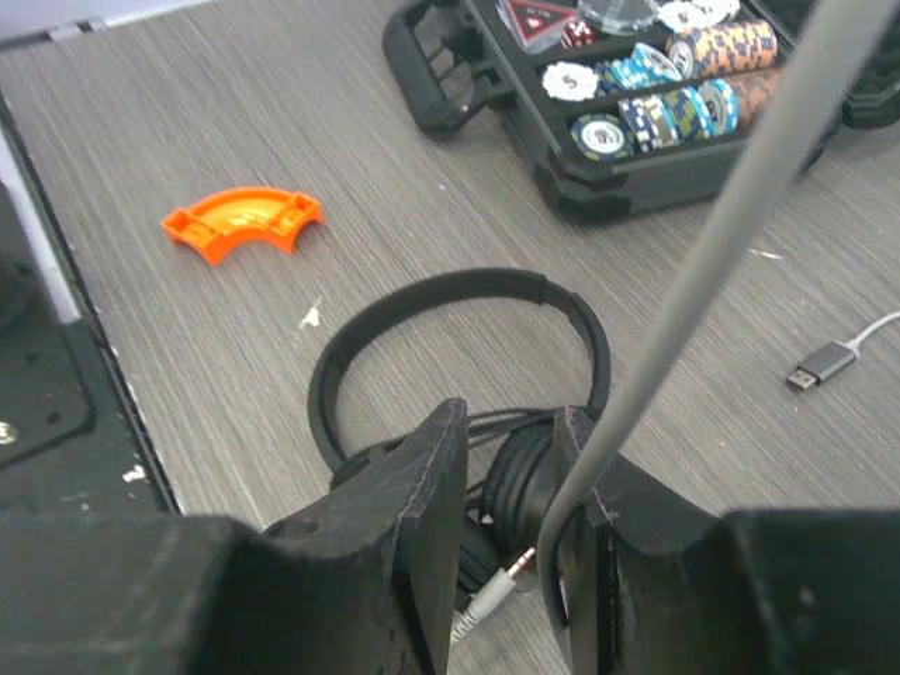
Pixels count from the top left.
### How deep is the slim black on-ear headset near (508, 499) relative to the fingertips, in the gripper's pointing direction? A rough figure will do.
About 3 cm.

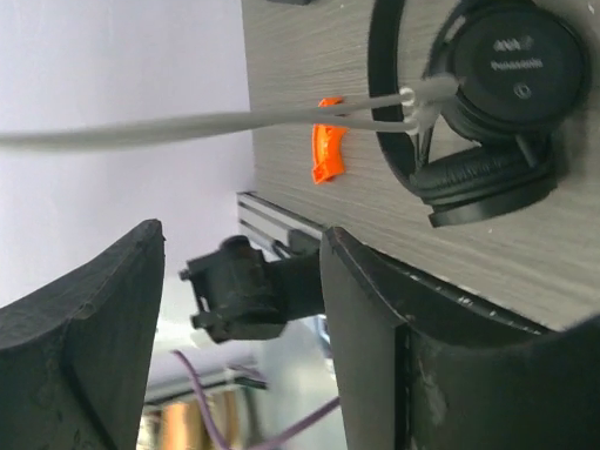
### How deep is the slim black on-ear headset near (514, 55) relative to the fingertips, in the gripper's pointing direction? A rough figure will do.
About 12 cm.

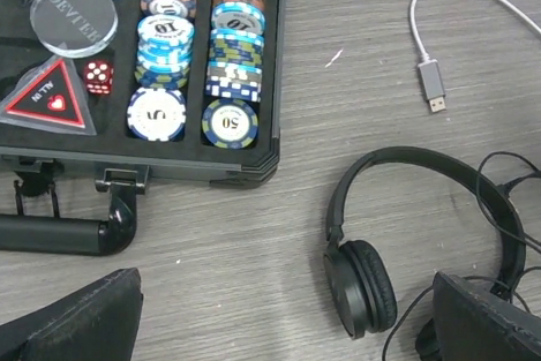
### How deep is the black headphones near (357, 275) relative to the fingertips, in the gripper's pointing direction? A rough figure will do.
About 11 cm.

